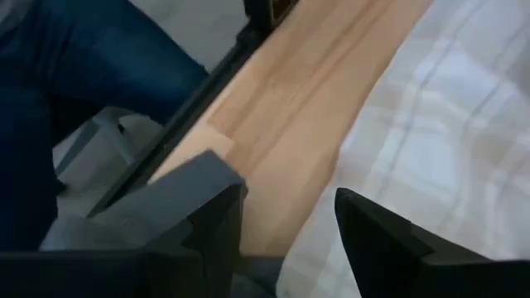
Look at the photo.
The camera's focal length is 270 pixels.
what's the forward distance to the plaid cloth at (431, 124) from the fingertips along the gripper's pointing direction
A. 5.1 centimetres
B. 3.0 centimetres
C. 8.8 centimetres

C.

